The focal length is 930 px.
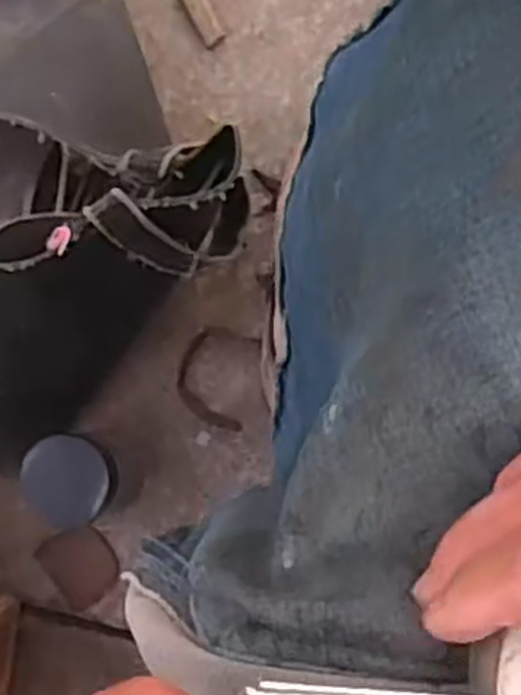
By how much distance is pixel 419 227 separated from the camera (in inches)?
10.31

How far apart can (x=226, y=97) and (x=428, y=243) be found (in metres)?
0.47

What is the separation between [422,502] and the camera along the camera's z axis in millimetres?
250

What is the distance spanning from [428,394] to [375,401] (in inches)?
0.64

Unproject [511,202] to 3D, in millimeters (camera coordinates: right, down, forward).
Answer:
(64, -36, 242)

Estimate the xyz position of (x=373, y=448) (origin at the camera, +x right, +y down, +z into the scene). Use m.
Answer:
(0.031, 0.028, 0.257)

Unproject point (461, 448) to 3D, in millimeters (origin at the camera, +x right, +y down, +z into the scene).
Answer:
(53, 27, 247)

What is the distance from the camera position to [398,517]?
0.824ft

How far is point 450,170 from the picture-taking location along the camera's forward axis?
10.10 inches

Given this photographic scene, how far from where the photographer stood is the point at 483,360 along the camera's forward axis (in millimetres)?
243

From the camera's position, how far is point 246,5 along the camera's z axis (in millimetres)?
703

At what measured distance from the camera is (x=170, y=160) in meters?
0.48

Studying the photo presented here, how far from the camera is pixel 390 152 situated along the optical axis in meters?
0.28

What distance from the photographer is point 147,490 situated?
27.39 inches

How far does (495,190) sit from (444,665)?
125mm

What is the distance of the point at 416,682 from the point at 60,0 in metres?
0.54

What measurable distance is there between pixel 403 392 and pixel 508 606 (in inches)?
2.91
